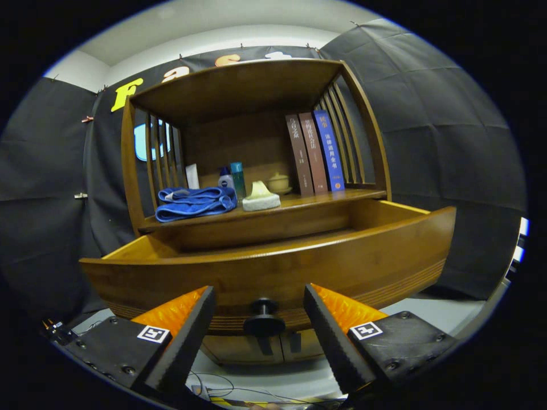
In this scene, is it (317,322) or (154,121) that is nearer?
(317,322)

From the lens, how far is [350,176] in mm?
491

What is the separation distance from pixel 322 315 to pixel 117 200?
4.394ft

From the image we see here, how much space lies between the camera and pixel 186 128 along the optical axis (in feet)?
2.052

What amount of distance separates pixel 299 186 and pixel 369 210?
0.707ft

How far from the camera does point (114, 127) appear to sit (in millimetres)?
817

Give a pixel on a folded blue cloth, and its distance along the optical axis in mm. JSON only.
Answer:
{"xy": [195, 202], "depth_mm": 383}

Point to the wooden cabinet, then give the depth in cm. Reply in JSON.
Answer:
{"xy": [255, 171], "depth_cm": 66.2}

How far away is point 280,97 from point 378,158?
0.392 metres

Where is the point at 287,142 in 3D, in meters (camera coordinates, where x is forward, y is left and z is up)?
(0.647, -0.054, 0.264)

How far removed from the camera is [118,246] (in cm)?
94.9

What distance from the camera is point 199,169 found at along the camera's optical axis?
65.5 centimetres

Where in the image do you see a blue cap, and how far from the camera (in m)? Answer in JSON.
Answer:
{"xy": [225, 179], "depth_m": 0.608}

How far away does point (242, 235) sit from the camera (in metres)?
0.456

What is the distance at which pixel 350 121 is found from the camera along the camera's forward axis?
1.353 ft

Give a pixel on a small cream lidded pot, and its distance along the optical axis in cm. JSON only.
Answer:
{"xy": [279, 182], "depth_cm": 57.3}

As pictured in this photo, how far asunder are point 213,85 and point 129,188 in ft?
1.161

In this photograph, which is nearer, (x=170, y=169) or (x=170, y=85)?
(x=170, y=85)

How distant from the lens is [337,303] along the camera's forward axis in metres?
0.103

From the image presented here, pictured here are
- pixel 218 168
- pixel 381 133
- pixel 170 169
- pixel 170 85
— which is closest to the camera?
pixel 170 85

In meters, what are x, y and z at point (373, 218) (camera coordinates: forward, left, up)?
(0.347, -0.208, -0.029)

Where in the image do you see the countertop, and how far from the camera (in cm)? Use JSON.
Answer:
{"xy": [323, 199], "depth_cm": 36.3}
